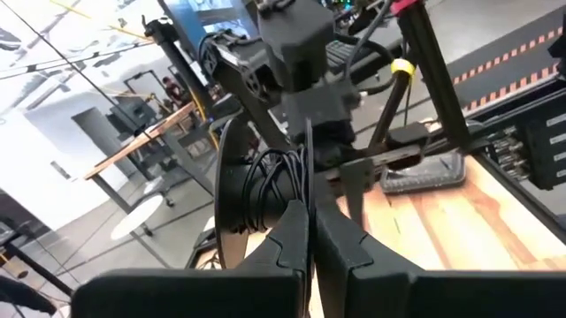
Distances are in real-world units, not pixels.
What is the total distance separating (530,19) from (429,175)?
2.923 meters

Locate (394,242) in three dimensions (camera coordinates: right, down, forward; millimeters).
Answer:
(192, 142, 500)

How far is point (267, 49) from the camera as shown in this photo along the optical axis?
25.3cm

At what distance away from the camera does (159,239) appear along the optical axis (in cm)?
313.3

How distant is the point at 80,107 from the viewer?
16.453 ft

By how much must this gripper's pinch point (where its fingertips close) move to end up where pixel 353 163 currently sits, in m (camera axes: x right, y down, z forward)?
(0.048, -0.017, 0.135)

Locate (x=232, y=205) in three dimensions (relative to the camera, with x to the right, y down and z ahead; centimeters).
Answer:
(-2.2, 1.8, 11.9)

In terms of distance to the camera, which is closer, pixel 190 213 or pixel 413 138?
pixel 413 138

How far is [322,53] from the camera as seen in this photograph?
253 mm

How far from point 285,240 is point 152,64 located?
5.588 meters

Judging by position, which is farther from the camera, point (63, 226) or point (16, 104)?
point (63, 226)

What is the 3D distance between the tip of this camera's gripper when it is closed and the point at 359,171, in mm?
145

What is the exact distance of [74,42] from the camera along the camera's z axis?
4.459m

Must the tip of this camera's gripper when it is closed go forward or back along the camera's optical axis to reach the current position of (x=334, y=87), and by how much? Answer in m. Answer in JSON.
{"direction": "forward", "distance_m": 0.124}

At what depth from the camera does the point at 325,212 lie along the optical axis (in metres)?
0.089

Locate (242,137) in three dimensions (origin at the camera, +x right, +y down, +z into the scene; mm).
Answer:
(-20, -11, 132)

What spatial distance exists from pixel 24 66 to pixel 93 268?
9.844 ft

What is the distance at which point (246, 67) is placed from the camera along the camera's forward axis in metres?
0.348

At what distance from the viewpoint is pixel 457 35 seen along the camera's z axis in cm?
305.0

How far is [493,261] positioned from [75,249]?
17.028ft

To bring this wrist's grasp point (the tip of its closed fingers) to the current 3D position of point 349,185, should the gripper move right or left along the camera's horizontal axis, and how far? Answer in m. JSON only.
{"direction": "right", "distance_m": 0.045}

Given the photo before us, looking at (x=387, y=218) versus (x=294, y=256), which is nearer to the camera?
(x=294, y=256)

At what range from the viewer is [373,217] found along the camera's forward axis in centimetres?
57.7

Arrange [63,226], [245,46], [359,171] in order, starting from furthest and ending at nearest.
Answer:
[63,226]
[245,46]
[359,171]

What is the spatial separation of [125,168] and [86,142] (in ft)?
4.031

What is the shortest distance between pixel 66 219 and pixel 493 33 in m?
6.744

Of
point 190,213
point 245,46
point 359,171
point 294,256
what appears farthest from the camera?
point 190,213
